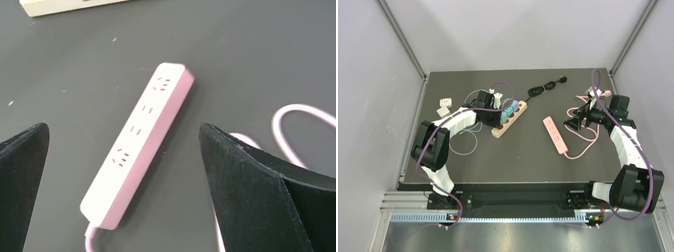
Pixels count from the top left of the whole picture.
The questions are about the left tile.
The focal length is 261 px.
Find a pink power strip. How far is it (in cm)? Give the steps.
Position in the image: (140, 139)
Opposite edges: (84, 239), (182, 65)
Span in pixels = sqrt((182 - 84)^2 + (239 - 65)^2) = 200 px
Actual span ≈ 22.3 cm
Depth = focal length * actual span / span in pixels = 261 * 22.3 / 200 = 29.1 cm
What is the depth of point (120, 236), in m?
0.296
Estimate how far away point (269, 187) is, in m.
0.077
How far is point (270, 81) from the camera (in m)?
0.313
